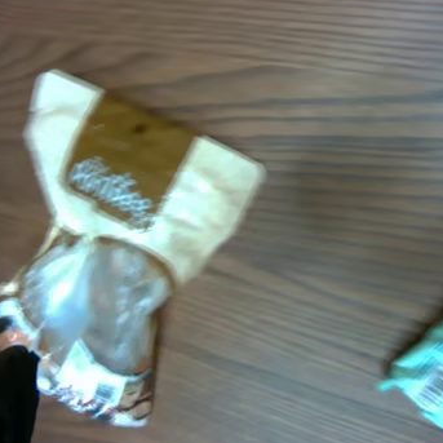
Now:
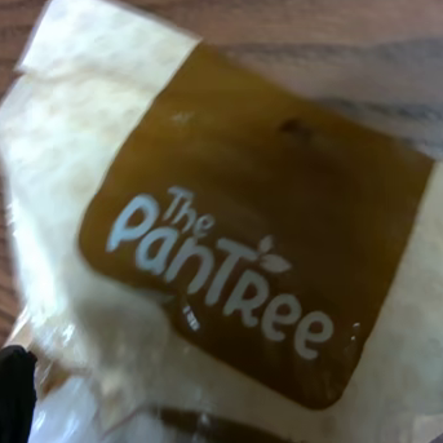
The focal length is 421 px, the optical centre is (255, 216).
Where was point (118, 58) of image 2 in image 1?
[69, 108]
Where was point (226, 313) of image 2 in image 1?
[114, 200]
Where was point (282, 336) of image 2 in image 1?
[134, 207]
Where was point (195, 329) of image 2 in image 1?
[104, 207]
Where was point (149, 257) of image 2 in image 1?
[87, 183]
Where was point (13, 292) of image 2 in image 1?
[47, 216]
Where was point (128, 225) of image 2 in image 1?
[80, 174]
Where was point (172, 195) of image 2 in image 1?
[95, 159]
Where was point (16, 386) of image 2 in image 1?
on the gripper
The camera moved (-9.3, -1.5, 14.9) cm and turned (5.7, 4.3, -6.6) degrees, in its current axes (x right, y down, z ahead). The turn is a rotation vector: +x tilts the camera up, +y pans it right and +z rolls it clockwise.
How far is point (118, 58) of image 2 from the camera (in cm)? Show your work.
Same point in image 1: (69, 108)
Lens distortion: small
Without the rotation = (69, 108) rotated by (-5.7, -4.3, 6.6) degrees = (46, 126)
Disparity in x = 46 − 118 = -72 px
Pixels from centre = 46 − 255 = -209 px
Depth = (focal length × move right − pixels from centre × move ahead) / disparity = (421 × (-9.3) − (-209) × 14.9) / (-72) = (-3915.3 − (-3114.1)) / (-72) = -801.2 / (-72) = 11.1 cm
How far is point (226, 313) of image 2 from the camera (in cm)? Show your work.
Same point in image 1: (114, 200)
Lens distortion: small
Without the rotation = (114, 200) rotated by (-5.7, -4.3, 6.6) degrees = (79, 224)
Disparity in x = 79 − 226 = -147 px
Pixels from centre = 79 − 255 = -176 px
Depth = (focal length × move right − pixels from centre × move ahead) / disparity = (421 × (-9.3) − (-176) × 14.9) / (-147) = (-3915.3 − (-2622.4)) / (-147) = -1292.9 / (-147) = 8.8 cm
